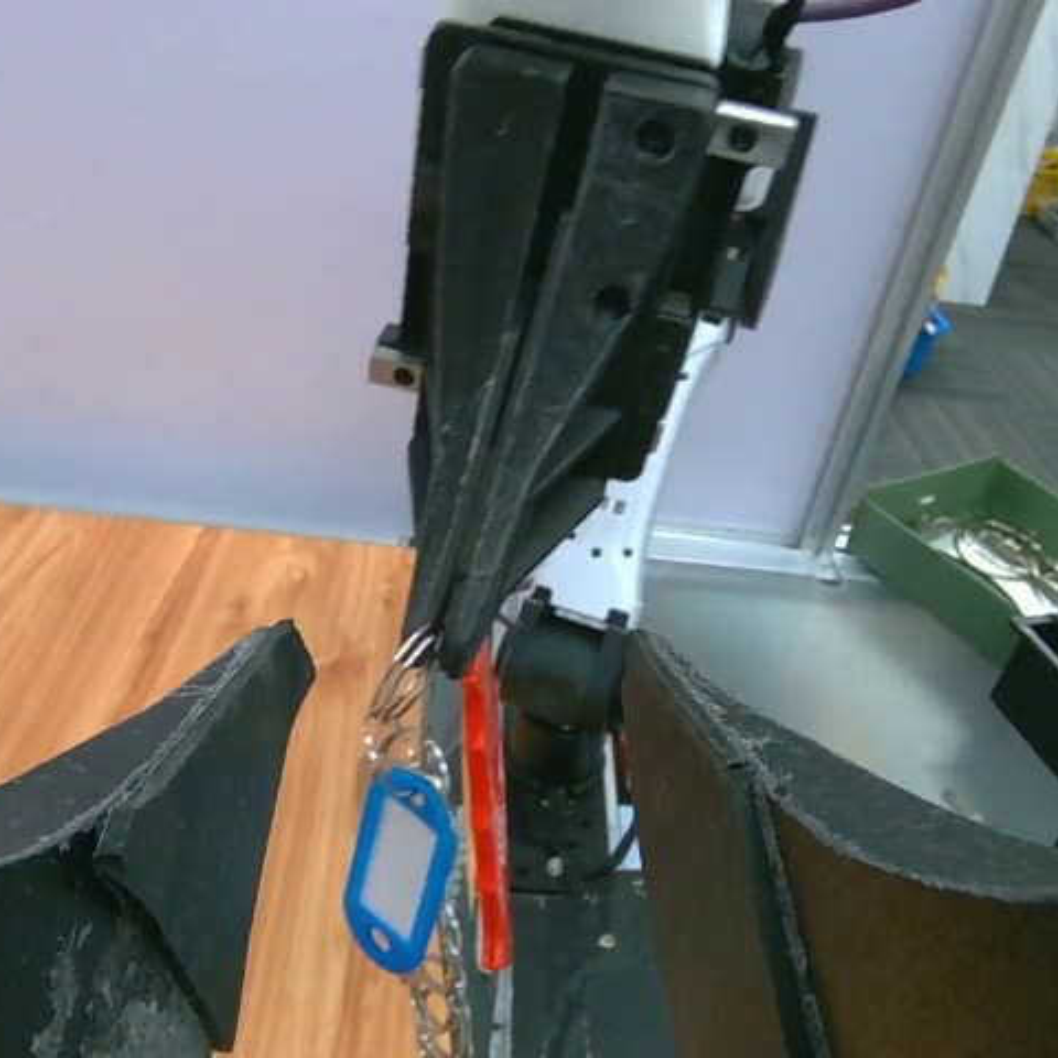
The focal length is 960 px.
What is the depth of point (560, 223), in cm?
19.2
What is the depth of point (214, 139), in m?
0.725
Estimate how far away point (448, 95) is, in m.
0.194
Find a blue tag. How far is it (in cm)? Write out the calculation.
Location: (402, 843)
Edge pixels: (379, 963), (422, 776)
Apparent span = sqrt((422 - 379)**2 + (963 - 776)**2) = 192 px
Real span ~ 3.9 cm
Distance = focal length * real span / apparent span = 960 * 3.9 / 192 = 19.5 cm
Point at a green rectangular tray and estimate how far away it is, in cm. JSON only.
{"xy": [979, 486], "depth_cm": 93.2}
